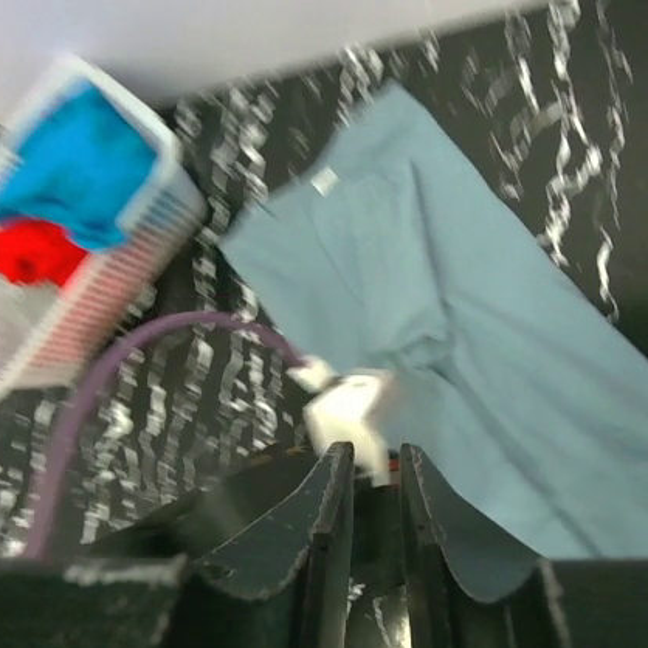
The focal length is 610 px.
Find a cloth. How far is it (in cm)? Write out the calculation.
Position in the image: (87, 162)
Edges: (57, 224), (103, 99)
Apparent size = sqrt((103 - 57)**2 + (224 - 99)**2) = 133 px
Actual size ~ 14.2 cm
Depth = focal length * actual size / apparent size = 610 * 14.2 / 133 = 65.1 cm
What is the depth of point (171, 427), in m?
0.648
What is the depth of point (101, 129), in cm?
61.9
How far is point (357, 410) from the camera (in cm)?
38.3
